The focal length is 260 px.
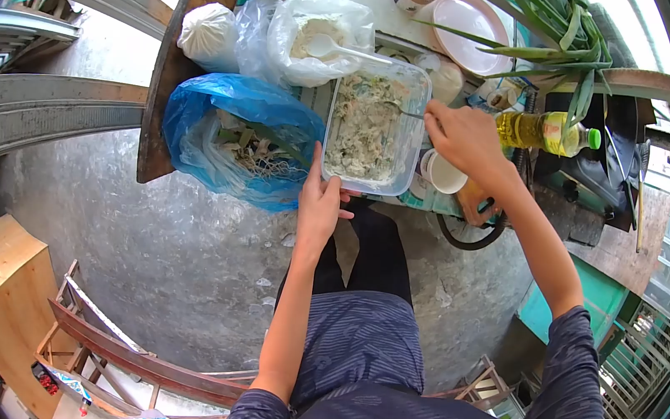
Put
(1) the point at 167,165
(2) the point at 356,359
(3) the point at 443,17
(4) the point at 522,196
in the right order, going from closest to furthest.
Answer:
(4) the point at 522,196 < (1) the point at 167,165 < (2) the point at 356,359 < (3) the point at 443,17

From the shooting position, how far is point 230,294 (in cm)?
142.1

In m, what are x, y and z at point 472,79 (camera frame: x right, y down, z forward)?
(0.265, -0.249, 0.397)

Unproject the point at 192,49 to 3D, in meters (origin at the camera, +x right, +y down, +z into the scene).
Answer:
(-0.157, -0.174, 0.209)

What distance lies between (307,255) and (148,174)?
8.71 inches

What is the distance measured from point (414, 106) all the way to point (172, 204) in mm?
1314

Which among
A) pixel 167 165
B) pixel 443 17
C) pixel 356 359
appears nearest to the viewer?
pixel 167 165

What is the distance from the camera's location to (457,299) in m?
1.753

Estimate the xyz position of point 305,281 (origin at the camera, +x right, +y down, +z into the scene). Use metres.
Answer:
(-0.038, 0.091, 0.312)

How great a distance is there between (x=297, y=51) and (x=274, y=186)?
20.9 cm

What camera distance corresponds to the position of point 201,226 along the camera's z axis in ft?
4.116

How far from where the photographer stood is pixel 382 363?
14.56 inches

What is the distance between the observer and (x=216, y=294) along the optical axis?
1.421 meters

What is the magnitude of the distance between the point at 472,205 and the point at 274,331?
0.448 meters

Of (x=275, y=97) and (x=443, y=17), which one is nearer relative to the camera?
(x=275, y=97)

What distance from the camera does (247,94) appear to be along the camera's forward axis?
0.784 ft

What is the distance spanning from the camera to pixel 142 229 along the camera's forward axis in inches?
48.20

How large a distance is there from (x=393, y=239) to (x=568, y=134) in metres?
0.551

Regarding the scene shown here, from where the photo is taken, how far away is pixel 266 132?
0.360 m

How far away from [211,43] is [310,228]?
24.8cm

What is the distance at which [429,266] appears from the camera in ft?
5.009

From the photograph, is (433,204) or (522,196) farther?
(433,204)
